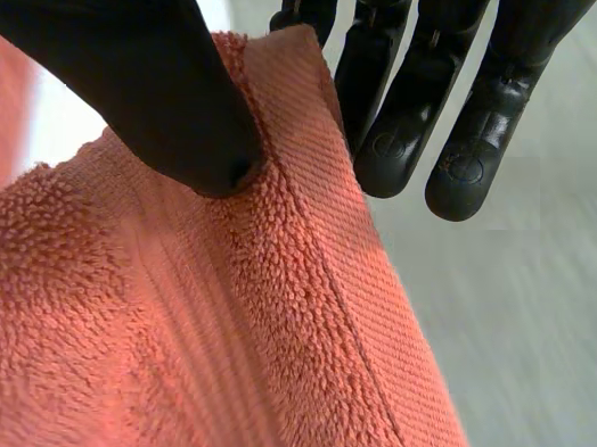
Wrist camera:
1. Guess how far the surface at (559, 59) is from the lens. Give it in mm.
569 mm, roughly.
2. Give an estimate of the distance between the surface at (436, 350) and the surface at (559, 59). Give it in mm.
About 413 mm apart.
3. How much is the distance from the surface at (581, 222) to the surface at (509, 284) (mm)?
The distance is about 112 mm.
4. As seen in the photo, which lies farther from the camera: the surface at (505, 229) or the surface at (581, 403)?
It would be the surface at (505, 229).
